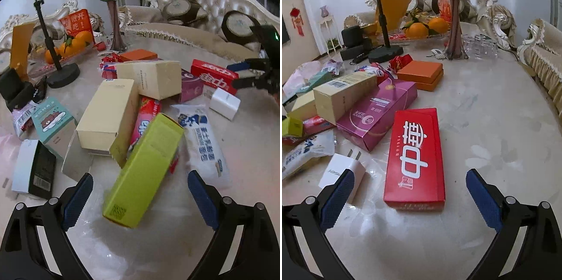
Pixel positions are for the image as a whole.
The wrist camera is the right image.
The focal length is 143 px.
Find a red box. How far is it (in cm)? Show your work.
Position in the image: (418, 156)
Edges: (388, 161), (442, 158)
Apparent size = √((442 - 388)² + (161 - 158)²) = 54 px
Real size ≈ 4.6 cm
Depth = focal length · real size / apparent size = 143 · 4.6 / 54 = 12.2 cm
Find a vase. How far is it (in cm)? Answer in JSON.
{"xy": [454, 30], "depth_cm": 29.5}
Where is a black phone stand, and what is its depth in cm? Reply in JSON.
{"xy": [385, 32], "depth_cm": 37.1}
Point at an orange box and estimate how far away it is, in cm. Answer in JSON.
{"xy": [420, 72], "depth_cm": 24.3}
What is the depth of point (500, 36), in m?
0.810
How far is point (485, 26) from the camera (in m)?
0.856
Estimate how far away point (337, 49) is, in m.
2.850
